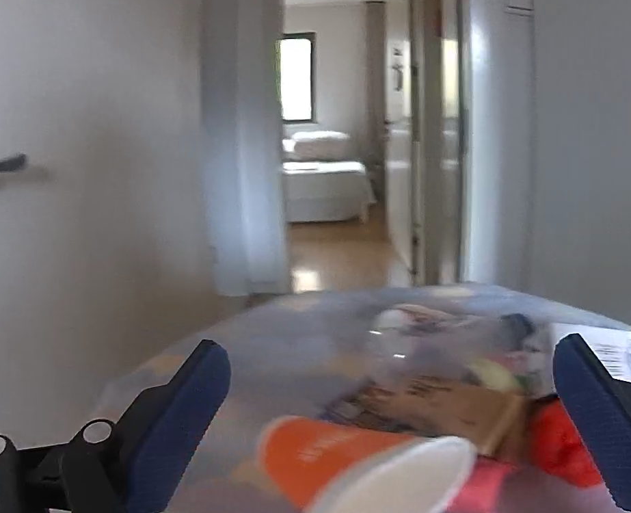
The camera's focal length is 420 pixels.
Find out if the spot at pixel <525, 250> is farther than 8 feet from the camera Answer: no
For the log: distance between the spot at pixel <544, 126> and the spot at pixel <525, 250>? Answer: 1.2 feet
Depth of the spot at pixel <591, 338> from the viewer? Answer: 0.8 feet
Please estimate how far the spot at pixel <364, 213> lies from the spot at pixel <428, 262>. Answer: 4.9 feet
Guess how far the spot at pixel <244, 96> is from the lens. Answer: 6.9 feet
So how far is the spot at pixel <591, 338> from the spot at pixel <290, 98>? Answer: 16.4 feet
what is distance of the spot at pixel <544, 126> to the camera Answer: 3.0 feet
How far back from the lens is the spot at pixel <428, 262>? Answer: 7.8 feet
